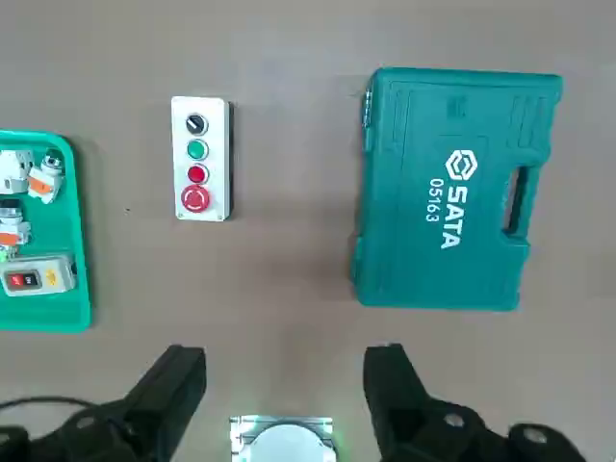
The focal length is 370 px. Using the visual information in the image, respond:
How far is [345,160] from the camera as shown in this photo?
580 mm

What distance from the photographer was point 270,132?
1.867 ft

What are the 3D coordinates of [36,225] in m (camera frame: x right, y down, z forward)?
(-0.452, -0.015, 0.606)

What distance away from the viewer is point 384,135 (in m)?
0.500

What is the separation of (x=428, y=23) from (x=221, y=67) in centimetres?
30.5

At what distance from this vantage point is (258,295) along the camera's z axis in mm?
643

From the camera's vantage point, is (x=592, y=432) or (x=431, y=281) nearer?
(x=431, y=281)

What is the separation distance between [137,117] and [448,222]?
0.489 meters

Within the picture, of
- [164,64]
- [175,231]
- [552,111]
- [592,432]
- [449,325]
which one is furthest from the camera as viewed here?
[592,432]

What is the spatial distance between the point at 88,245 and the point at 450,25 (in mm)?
664

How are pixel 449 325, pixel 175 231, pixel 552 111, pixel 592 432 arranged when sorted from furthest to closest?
pixel 592 432 → pixel 449 325 → pixel 175 231 → pixel 552 111

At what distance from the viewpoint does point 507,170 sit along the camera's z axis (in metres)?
0.511

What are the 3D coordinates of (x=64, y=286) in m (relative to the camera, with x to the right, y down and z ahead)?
(-0.395, 0.082, 0.591)

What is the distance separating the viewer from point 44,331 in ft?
2.182

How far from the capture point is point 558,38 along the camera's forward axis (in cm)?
53.4

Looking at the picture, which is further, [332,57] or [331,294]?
[331,294]

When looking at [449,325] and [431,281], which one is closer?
[431,281]

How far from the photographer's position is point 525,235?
1.829ft

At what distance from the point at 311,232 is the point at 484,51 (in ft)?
1.221

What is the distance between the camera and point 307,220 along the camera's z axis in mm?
607

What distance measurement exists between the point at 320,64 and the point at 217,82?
0.154 metres

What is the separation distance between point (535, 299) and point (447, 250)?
23.8 cm

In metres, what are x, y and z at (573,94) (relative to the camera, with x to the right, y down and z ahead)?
(0.394, -0.211, 0.554)
